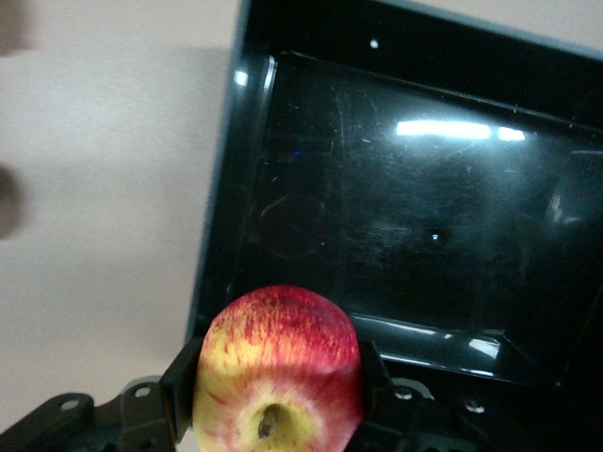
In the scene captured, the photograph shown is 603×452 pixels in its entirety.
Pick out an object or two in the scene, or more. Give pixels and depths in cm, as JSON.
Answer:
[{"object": "apple", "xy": [278, 372], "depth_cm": 12.0}]

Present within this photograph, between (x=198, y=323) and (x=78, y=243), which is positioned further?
(x=78, y=243)

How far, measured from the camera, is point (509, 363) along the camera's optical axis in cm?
31.6

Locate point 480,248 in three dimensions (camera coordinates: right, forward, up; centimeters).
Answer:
(14.1, 29.2, -1.5)

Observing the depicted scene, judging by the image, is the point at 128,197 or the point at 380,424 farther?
the point at 128,197

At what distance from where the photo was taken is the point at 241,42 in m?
0.16

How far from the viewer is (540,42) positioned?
0.16 metres

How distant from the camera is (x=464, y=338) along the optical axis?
310 millimetres

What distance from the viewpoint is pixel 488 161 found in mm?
276

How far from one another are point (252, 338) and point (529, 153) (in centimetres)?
25.9

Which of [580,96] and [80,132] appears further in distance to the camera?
[80,132]

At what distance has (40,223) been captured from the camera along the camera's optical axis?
283 mm

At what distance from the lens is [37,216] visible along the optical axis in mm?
281

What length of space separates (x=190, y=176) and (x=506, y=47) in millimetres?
215

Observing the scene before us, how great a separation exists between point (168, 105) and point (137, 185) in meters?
0.07

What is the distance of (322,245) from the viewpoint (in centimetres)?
28.9

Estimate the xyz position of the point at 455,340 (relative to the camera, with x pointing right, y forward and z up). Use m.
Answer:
(0.129, 0.310, -0.094)

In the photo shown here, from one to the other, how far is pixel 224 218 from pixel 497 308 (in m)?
0.24
